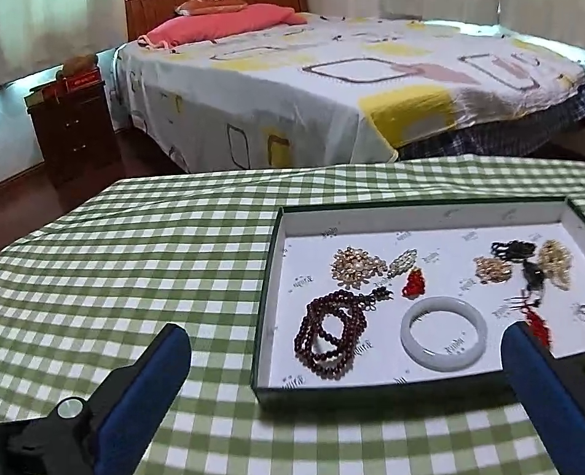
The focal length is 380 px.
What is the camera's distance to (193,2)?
1.910m

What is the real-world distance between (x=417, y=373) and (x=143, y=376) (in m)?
0.218

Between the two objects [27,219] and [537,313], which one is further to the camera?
[27,219]

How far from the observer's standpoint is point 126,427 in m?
0.076

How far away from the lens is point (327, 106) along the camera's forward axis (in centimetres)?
59.5

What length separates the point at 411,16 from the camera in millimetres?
1802

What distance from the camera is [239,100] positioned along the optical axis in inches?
32.39

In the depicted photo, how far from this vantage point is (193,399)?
0.257 metres

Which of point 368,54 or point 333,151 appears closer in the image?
point 333,151

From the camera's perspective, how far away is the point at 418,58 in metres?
0.890

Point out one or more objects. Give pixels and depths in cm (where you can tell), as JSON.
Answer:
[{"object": "white bangle", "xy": [443, 332]}, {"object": "bed", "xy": [346, 95], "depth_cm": 59.6}, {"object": "shallow dark-rimmed tray", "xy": [266, 317], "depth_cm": 28.8}, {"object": "dark nightstand", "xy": [76, 132], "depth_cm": 177.7}]

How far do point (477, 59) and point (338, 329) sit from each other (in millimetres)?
1022

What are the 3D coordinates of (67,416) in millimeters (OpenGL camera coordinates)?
(-53, -40, -68)

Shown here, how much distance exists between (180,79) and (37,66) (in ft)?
4.459

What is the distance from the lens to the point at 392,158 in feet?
1.846

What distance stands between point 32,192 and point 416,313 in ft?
7.496

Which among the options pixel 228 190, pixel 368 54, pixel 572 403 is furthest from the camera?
pixel 368 54

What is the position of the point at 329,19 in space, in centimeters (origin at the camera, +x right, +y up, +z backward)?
(20.1, 143.5, -219.9)
